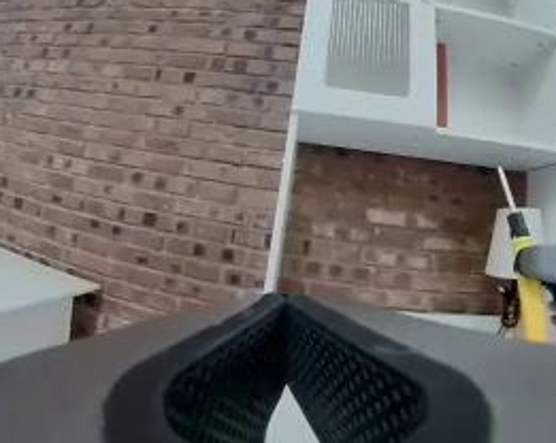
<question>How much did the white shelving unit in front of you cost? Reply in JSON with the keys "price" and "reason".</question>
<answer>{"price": null, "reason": "I can't tell what the shelving unit cost just by looking at it."}</answer>
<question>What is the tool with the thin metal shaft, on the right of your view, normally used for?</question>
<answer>It looks like a screwdriver, which is normally used for tightening or loosening screws.</answer>
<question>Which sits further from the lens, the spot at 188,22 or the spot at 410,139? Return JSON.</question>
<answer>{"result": "spot at 188,22"}</answer>
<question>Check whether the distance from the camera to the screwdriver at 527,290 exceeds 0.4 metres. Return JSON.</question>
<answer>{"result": false}</answer>
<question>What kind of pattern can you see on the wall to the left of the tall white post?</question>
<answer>It has a brick pattern, with rows of reddish-brown bricks and some scattered darker patches.</answer>
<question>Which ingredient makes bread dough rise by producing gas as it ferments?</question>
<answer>Yeast</answer>
